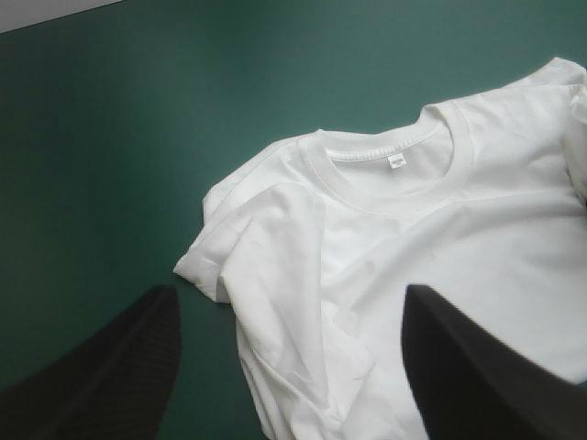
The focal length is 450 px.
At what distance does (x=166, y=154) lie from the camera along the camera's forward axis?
1.567ft

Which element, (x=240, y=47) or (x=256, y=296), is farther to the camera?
(x=240, y=47)

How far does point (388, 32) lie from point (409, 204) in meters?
0.231

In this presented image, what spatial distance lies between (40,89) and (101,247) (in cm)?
21.5

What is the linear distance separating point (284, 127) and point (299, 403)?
0.904 feet

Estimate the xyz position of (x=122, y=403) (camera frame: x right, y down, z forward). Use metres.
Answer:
(-0.031, 0.038, 0.084)

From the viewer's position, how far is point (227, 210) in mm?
429

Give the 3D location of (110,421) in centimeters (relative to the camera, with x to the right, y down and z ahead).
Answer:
(-3.1, 3.8, 7.8)

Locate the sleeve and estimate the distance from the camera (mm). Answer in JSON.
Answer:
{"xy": [266, 247], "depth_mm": 389}

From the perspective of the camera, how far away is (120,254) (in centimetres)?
42.9

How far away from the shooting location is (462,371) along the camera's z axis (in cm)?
8.4

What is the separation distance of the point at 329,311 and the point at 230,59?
314 mm

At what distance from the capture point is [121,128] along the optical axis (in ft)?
1.614

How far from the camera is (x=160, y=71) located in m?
0.526

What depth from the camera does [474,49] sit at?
1.759ft

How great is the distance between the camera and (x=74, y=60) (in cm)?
53.4

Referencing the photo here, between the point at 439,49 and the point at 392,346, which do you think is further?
the point at 439,49
